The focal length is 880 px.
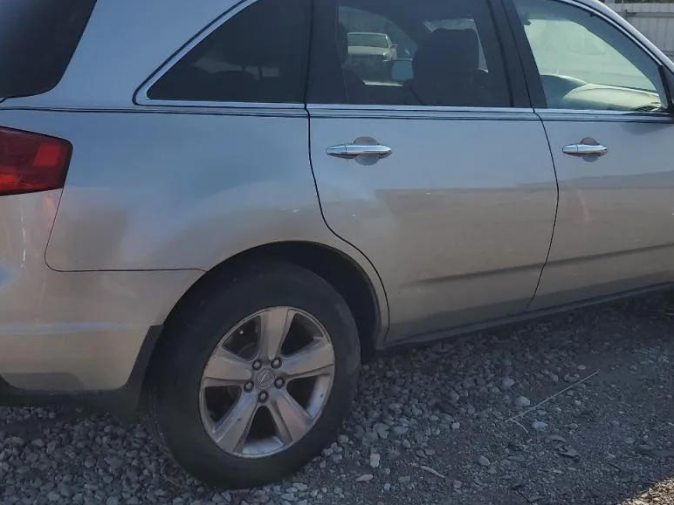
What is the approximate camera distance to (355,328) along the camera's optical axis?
330cm

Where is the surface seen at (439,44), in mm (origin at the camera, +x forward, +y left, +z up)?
(3587, -419, 853)

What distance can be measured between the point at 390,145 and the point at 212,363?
1023mm

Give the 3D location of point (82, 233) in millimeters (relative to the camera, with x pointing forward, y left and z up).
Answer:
(2638, 760, 58)

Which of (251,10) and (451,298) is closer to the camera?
(251,10)

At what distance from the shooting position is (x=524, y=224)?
3684 millimetres

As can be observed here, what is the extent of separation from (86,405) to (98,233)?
1.89ft

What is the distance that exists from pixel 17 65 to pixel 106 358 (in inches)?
37.9

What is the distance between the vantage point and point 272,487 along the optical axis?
3233mm

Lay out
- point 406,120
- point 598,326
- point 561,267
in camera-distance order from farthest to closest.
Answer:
point 598,326 > point 561,267 > point 406,120

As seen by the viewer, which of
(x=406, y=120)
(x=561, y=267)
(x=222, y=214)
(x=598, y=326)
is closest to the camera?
(x=222, y=214)

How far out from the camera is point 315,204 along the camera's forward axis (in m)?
3.04

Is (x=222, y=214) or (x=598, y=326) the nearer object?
(x=222, y=214)

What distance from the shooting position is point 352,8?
333cm

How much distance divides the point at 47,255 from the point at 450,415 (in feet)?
6.44

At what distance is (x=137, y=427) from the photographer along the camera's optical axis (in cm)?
366

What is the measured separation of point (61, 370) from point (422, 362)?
2.10 meters

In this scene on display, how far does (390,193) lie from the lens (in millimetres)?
3239

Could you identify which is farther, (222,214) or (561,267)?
(561,267)

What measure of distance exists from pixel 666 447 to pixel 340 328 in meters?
1.49

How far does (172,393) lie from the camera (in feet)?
9.54

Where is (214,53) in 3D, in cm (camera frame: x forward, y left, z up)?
(297, 41, 67)

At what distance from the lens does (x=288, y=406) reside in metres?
3.19
